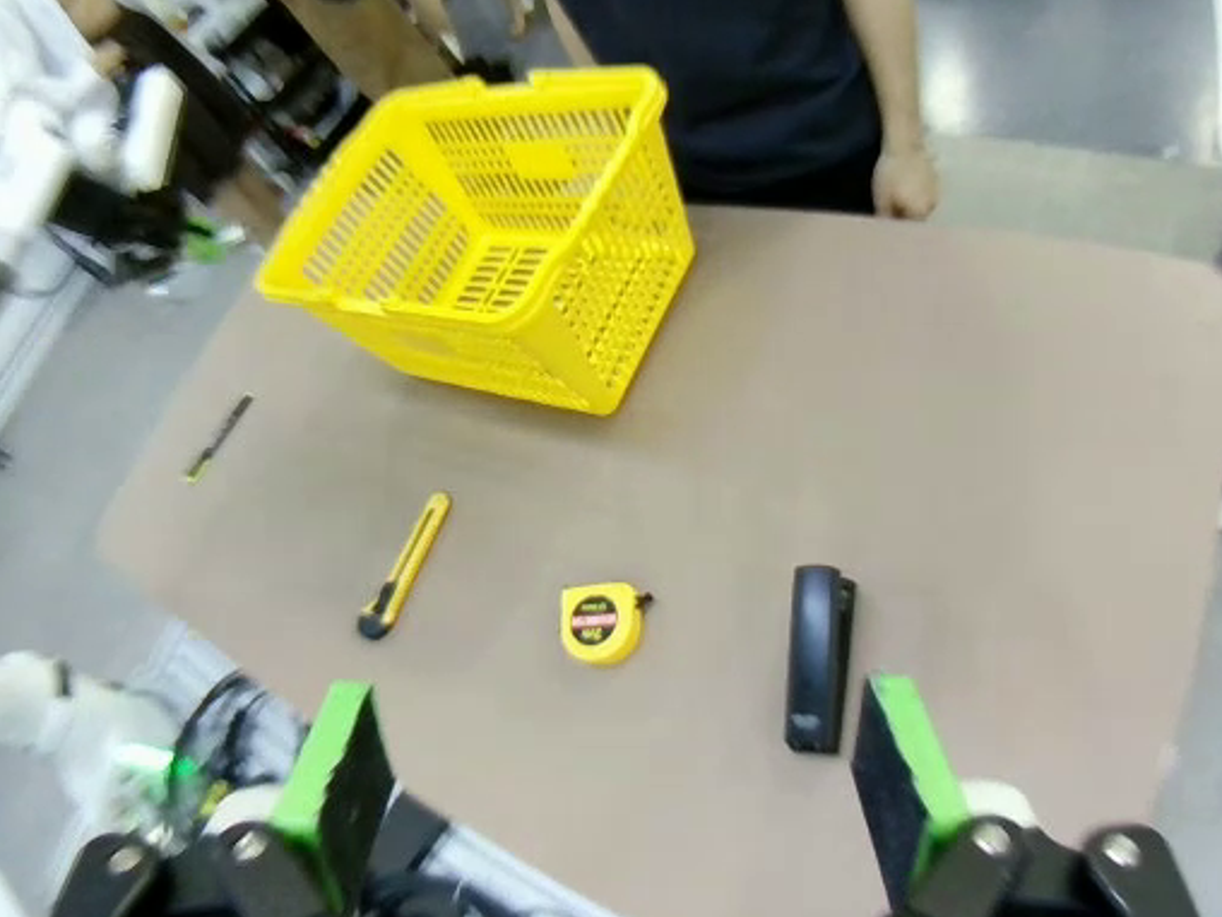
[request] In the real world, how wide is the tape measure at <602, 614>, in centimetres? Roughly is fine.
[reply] 6 cm.
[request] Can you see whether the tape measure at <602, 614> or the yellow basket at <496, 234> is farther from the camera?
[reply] The yellow basket.
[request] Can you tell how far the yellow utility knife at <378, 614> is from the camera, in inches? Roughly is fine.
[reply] 29 in.
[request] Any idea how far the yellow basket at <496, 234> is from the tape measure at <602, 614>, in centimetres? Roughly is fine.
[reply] 47 cm.
